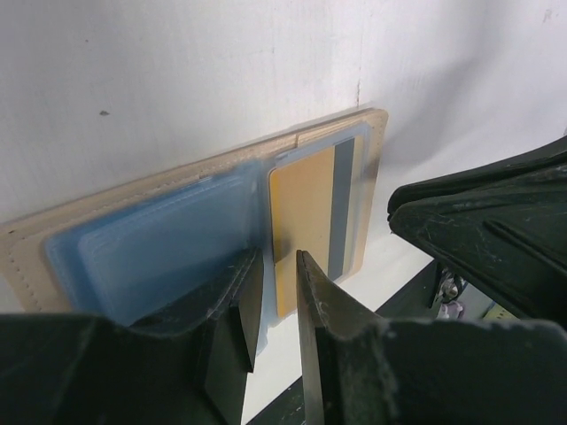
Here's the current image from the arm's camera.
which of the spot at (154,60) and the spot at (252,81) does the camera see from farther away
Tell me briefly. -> the spot at (252,81)
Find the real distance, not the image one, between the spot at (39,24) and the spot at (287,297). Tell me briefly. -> Straight line: 14.9 centimetres.
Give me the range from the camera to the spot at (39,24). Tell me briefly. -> Roughly 7.4 centimetres from the viewpoint.
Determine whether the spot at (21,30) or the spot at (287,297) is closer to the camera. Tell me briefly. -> Going with the spot at (21,30).
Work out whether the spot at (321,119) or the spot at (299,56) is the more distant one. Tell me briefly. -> The farther one is the spot at (321,119).
